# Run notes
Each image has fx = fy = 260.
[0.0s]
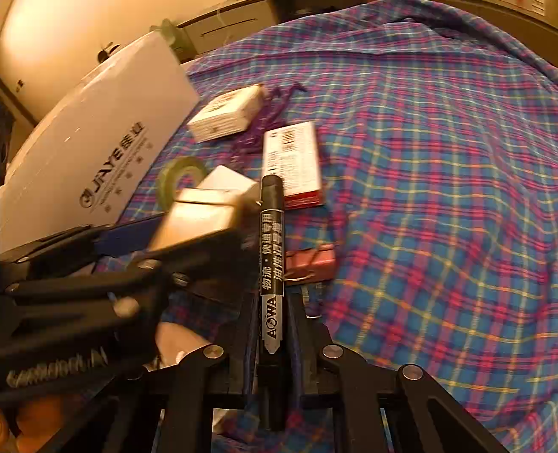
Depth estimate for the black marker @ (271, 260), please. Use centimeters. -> 11.2
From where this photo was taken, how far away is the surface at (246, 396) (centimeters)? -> 6.0
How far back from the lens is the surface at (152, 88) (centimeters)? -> 24.1
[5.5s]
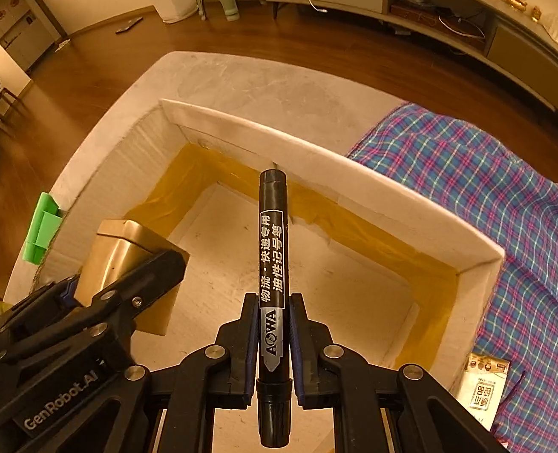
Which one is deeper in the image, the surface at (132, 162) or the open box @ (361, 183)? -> surface at (132, 162)
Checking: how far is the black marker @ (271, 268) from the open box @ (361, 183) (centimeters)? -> 5.3
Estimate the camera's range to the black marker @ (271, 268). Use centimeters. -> 10.6
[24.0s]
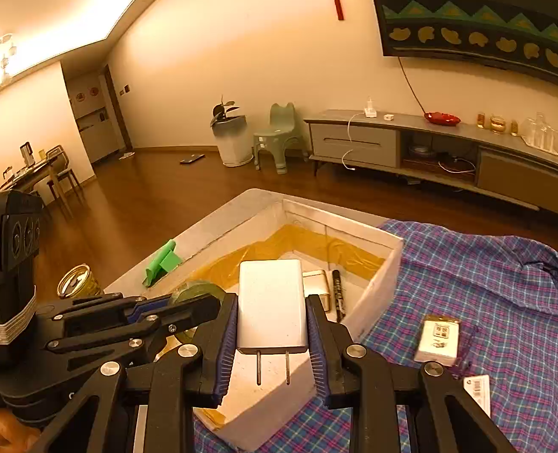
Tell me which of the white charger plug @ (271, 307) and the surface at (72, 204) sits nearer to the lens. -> white charger plug @ (271, 307)
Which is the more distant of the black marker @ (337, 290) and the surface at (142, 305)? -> black marker @ (337, 290)
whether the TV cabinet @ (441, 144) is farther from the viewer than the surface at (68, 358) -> yes
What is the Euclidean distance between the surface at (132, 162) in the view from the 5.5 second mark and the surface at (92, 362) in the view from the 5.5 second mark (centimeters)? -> 14.6
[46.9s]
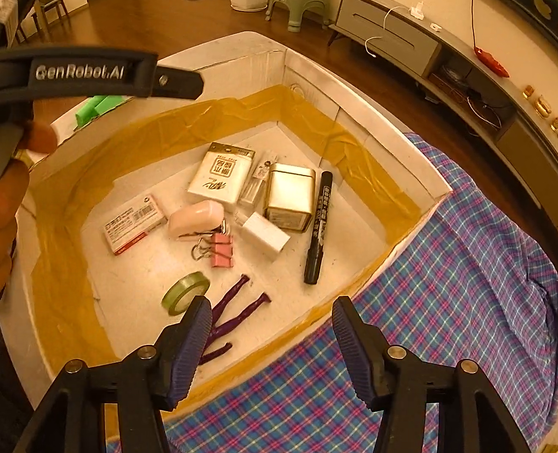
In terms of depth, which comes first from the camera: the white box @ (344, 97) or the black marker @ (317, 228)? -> white box
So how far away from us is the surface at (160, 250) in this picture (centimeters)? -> 24.8
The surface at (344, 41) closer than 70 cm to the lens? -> no
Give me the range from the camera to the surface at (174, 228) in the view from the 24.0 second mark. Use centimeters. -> 169.4
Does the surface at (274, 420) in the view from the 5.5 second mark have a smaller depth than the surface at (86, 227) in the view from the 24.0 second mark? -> yes
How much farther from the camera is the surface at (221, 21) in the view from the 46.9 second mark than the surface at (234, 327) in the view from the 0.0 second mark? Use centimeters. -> 141.4
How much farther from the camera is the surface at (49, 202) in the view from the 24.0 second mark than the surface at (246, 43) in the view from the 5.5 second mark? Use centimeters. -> 189.3
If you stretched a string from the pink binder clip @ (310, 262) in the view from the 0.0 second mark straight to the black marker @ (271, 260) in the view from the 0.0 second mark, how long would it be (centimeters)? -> 3.0
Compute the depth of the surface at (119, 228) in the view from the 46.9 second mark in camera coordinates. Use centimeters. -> 24.2
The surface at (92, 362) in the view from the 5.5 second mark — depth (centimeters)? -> 5.0
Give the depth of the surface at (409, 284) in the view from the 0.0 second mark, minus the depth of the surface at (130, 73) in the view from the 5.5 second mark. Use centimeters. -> -116.1
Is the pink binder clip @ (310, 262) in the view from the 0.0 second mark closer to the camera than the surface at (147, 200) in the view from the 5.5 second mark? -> yes
